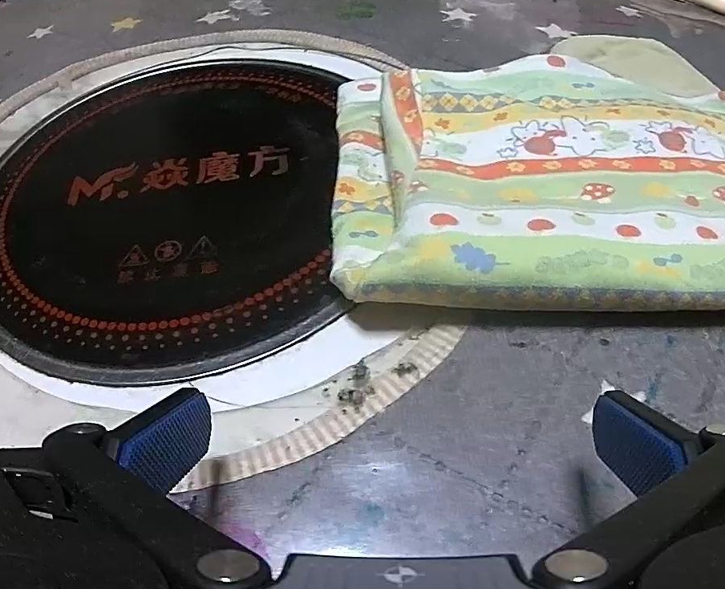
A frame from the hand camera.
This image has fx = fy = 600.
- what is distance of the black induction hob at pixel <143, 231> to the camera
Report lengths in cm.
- 25 centimetres
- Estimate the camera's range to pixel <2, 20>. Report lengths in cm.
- 43 centimetres
